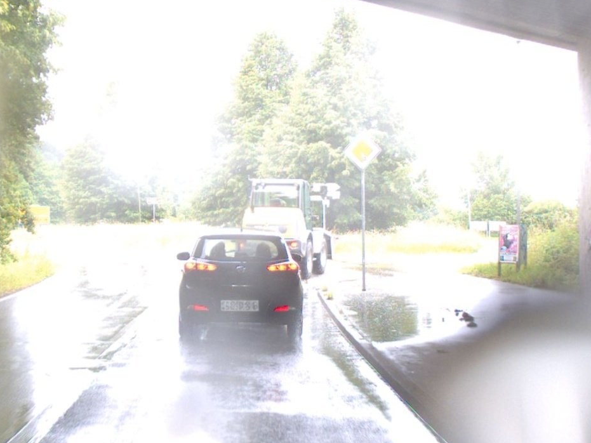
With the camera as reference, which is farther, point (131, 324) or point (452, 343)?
point (131, 324)

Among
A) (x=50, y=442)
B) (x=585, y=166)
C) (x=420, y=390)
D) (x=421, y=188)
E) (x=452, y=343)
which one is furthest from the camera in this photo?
(x=421, y=188)

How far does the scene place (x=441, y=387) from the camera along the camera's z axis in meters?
9.15

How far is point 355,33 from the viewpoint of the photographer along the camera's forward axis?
2084 inches

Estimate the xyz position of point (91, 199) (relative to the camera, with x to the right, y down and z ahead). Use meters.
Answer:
(-15.09, -1.55, 75.41)

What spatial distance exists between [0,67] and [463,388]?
38.6 feet

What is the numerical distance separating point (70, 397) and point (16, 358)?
269 cm

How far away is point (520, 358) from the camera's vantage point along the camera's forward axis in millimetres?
10818

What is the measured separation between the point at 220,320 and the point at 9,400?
15.8 feet

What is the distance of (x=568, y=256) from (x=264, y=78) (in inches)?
1607

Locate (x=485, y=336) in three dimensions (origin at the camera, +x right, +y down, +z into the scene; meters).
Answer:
(2.40, 1.37, 13.05)

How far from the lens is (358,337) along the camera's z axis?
43.5 feet

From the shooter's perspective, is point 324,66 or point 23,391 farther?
point 324,66

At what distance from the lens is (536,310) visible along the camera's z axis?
16223 millimetres

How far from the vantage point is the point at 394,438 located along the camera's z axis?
24.5 ft

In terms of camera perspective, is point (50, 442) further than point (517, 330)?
No

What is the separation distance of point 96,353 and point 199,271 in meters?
1.97

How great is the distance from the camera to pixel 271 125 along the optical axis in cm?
5961

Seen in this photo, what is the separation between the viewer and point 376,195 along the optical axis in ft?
176

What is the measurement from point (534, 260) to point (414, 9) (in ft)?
35.6

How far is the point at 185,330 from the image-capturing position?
13.2 metres

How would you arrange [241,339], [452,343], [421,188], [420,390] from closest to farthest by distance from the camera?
[420,390]
[452,343]
[241,339]
[421,188]

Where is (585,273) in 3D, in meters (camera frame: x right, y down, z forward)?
(5.26, 0.89, 18.85)
